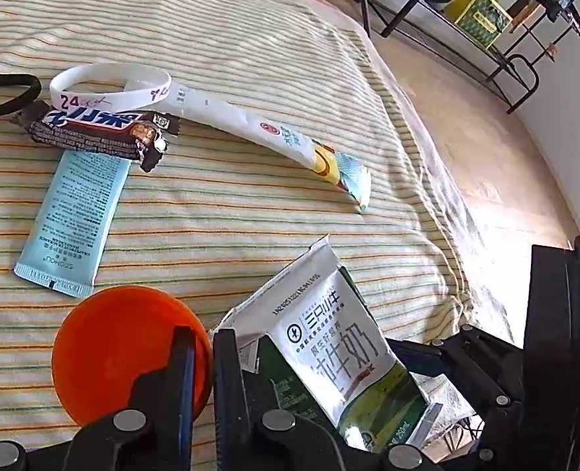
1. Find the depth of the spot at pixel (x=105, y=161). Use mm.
The spot at pixel (x=105, y=161) appears at a camera distance of 195mm.
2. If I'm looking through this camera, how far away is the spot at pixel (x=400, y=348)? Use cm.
Seen from the camera, the spot at pixel (x=400, y=348) lies at a depth of 23.0cm.
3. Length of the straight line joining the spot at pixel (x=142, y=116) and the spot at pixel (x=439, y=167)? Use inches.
The spot at pixel (x=142, y=116) and the spot at pixel (x=439, y=167) are 15.3in apart.
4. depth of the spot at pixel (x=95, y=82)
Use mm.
Looking through the camera, the spot at pixel (x=95, y=82) is about 225mm away.
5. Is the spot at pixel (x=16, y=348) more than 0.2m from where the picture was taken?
No
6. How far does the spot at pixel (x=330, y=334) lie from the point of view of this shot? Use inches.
The spot at pixel (x=330, y=334) is at a depth of 8.1in.
